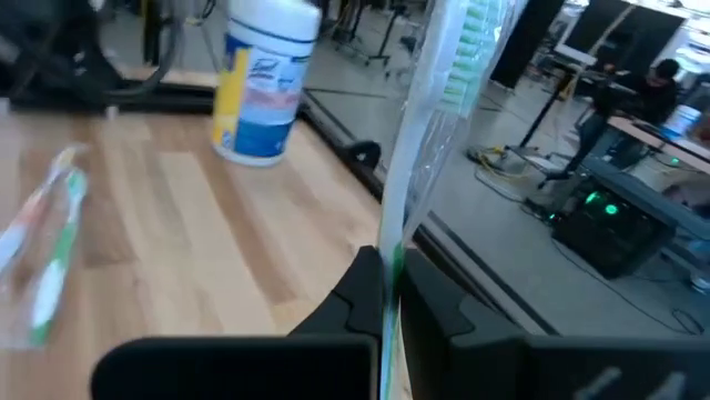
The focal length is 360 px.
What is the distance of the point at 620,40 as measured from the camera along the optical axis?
276.1 cm

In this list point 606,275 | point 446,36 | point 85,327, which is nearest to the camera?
point 446,36

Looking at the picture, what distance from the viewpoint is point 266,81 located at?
437mm

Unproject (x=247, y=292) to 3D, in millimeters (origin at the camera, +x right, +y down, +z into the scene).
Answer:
(-101, 86, 338)

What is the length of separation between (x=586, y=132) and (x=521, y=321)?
2001 mm

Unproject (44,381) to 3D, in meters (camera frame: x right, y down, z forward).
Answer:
(-0.201, 0.116, 0.232)

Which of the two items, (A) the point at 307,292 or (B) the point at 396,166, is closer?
(B) the point at 396,166

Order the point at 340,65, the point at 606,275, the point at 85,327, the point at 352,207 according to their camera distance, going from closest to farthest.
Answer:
the point at 85,327 → the point at 352,207 → the point at 606,275 → the point at 340,65

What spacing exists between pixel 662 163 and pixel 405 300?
310.7 cm

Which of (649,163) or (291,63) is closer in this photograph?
(291,63)

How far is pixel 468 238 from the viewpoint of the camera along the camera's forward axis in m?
2.251

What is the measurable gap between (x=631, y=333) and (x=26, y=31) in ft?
8.724

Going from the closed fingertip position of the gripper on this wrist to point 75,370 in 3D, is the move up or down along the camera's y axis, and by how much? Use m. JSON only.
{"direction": "down", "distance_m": 0.096}

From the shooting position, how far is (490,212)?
2.630m

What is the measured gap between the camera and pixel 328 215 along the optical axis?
478 millimetres

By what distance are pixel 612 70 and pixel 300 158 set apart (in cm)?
321.3

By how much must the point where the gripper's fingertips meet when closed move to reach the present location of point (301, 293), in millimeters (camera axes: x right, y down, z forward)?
(-64, 73, 250)

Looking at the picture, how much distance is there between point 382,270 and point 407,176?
0.088 feet

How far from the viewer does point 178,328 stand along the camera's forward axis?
0.289 meters

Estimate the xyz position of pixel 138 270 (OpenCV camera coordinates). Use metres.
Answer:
(-0.192, 0.061, 0.318)

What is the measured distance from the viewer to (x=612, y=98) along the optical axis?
2793 millimetres

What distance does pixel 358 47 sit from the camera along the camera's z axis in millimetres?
5188

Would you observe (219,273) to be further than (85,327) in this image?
Yes

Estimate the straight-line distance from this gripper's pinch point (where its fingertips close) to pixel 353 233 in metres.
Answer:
0.355

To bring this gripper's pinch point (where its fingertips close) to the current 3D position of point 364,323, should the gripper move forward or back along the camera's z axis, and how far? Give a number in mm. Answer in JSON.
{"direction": "back", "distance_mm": 46}

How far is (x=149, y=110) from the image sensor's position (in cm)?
53.3

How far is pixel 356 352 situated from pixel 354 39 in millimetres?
5762
